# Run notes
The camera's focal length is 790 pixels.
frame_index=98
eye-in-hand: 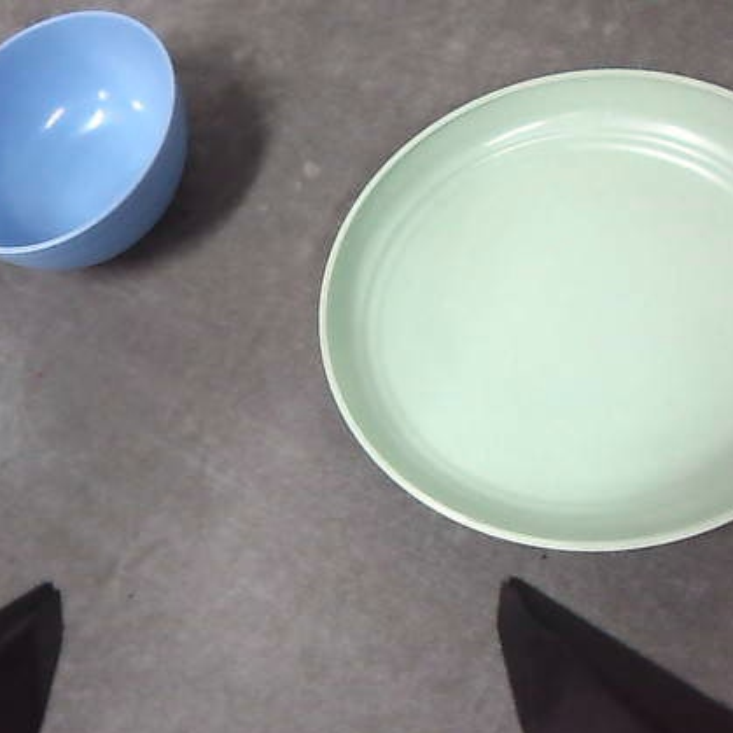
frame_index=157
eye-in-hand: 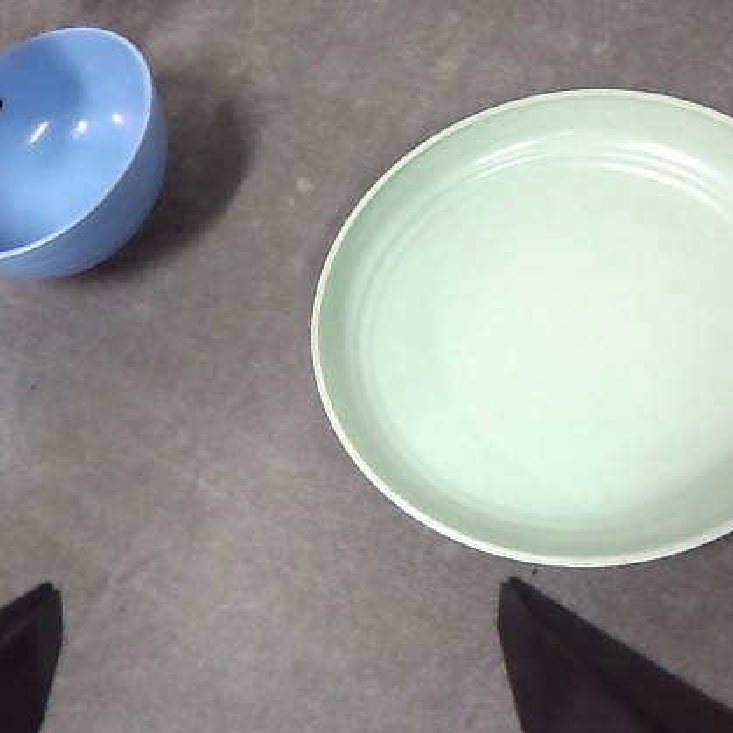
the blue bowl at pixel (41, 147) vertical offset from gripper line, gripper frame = up 53 mm
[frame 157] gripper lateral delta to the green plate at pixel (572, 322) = right 119 mm
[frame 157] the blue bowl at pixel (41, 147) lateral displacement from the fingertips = left 130 mm
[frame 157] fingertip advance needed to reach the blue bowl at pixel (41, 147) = 351 mm
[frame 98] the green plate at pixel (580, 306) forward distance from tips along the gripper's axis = 211 mm
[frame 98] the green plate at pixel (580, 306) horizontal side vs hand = right
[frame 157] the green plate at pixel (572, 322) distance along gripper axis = 211 mm
